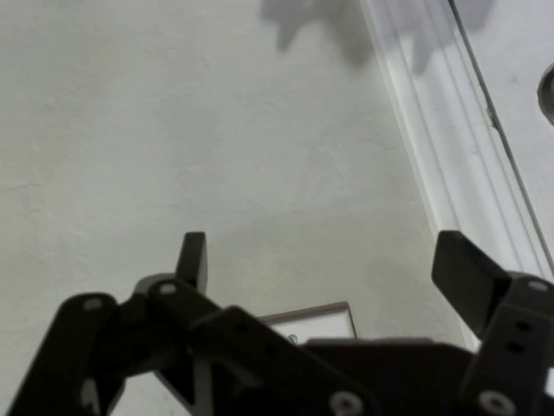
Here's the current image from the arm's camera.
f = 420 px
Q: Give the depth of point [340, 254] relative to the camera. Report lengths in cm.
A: 30.1 cm
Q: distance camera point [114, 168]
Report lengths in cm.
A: 32.4 cm
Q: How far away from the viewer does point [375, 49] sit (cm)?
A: 33.3 cm
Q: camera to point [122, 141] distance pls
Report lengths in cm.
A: 32.8 cm
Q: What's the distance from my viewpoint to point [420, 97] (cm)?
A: 32.4 cm
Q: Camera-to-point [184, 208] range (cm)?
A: 31.9 cm
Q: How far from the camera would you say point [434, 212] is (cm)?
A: 30.5 cm
